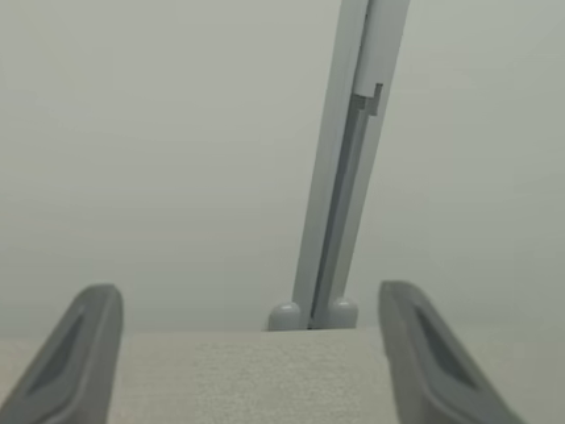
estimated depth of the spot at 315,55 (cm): 65.0
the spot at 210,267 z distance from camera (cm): 70.2
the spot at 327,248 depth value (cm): 74.4
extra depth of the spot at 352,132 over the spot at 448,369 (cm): 60.8
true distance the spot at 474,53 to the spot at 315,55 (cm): 18.2
